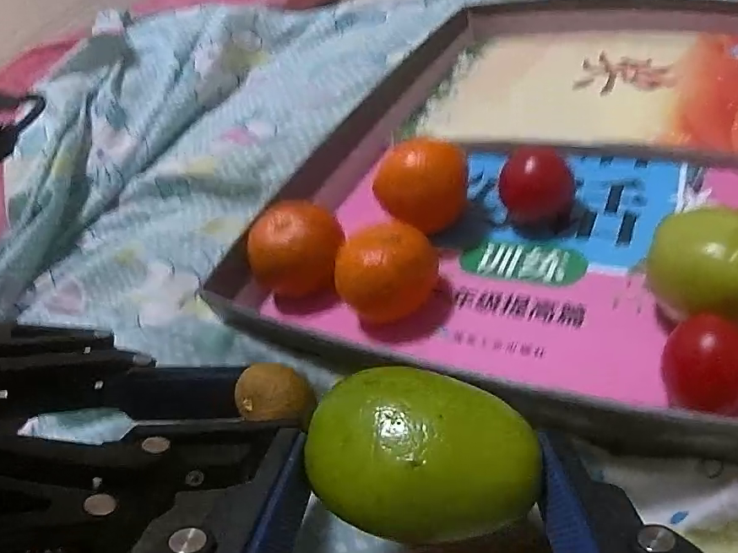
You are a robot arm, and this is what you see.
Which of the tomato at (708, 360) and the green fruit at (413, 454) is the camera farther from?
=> Farther: the tomato
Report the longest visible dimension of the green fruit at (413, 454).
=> About 5 centimeters, I think.
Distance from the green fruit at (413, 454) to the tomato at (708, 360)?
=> About 8 centimeters.
